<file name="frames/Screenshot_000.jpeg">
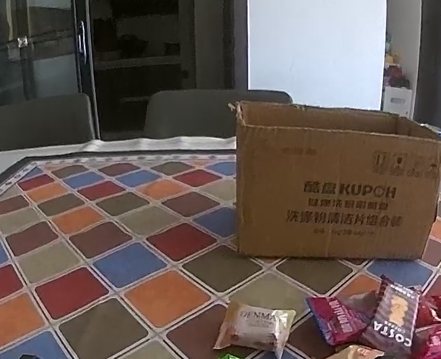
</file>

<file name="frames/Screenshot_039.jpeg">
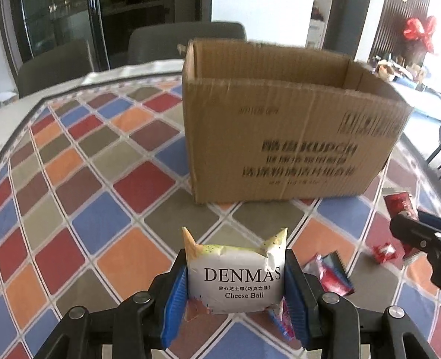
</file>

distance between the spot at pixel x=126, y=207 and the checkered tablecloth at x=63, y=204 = 4.1in.
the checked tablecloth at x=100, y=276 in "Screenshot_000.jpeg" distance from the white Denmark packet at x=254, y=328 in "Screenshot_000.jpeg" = 7.5in.
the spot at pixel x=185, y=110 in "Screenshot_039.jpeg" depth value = 6.8in.
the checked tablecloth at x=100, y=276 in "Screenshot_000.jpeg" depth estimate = 15.2in.
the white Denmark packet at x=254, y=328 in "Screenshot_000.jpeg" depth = 11.1in.
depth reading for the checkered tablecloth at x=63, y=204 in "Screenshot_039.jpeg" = 10.4in.
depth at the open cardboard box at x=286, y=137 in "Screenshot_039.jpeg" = 7.5in.
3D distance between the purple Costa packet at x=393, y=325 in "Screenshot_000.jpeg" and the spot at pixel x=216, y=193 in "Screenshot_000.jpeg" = 14.4in.
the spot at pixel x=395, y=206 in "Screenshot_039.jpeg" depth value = 5.5in.
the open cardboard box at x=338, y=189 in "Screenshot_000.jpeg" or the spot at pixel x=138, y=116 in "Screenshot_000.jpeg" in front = The open cardboard box at x=338, y=189 in "Screenshot_000.jpeg".
